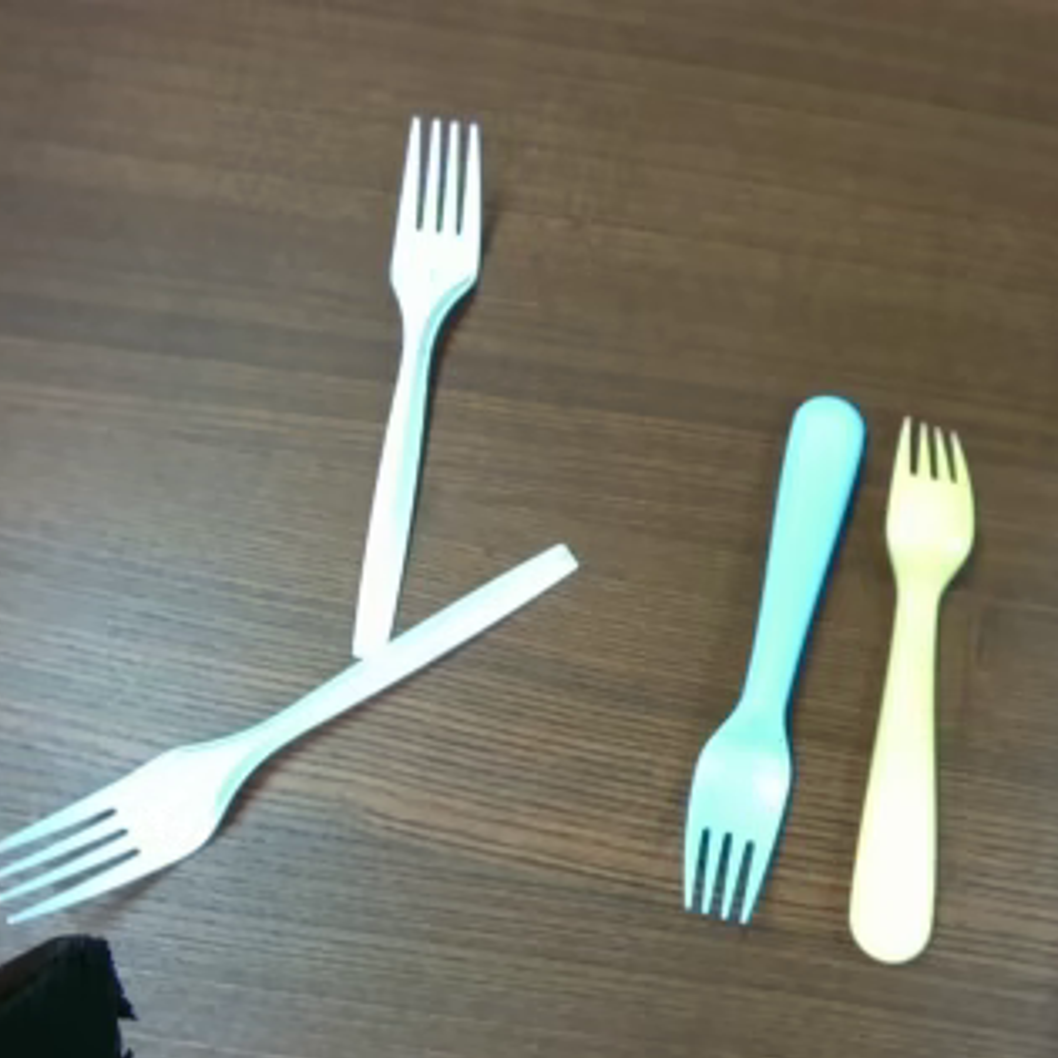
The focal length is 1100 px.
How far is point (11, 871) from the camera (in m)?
0.275
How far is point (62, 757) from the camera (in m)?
0.286
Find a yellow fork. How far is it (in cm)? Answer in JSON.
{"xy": [932, 485], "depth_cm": 32.4}
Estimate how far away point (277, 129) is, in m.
0.357
